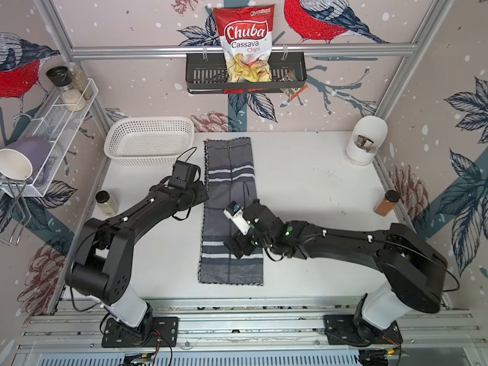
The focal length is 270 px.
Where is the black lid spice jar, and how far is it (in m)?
(61, 76), 0.791 m
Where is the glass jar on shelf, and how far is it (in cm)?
(78, 78), 86.2 cm
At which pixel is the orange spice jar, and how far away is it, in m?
(389, 202), 0.917 m
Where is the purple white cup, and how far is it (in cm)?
(22, 160), 61.9 cm
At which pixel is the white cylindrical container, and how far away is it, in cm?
(369, 132), 107.9 cm
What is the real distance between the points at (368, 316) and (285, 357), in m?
0.252
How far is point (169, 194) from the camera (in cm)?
65.7
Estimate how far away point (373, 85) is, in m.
1.107
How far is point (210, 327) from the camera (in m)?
0.763
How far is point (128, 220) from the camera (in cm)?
51.9
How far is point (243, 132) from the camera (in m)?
1.270
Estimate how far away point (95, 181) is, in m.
1.146
